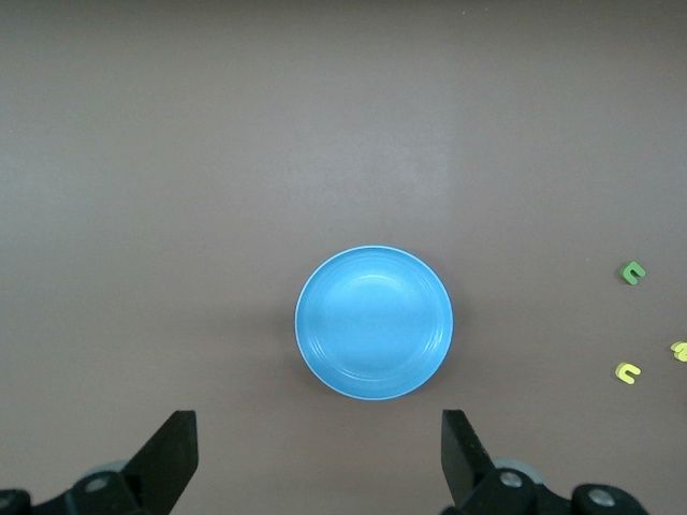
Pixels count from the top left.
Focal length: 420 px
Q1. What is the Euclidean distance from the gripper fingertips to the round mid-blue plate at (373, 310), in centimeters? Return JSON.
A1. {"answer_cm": 37.2}

